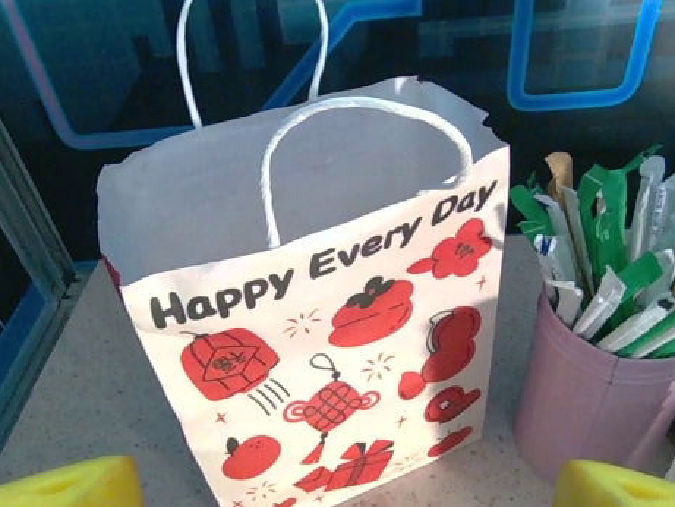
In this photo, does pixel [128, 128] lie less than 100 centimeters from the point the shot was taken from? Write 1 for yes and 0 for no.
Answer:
1
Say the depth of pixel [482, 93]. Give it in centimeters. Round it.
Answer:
about 58 centimeters
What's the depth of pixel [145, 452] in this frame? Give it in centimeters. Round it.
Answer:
about 48 centimeters
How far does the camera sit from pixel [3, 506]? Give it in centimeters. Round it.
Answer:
about 7 centimeters
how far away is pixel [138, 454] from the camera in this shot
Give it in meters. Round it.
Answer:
about 0.48 meters
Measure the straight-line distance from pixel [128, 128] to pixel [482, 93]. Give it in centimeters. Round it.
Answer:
about 37 centimeters
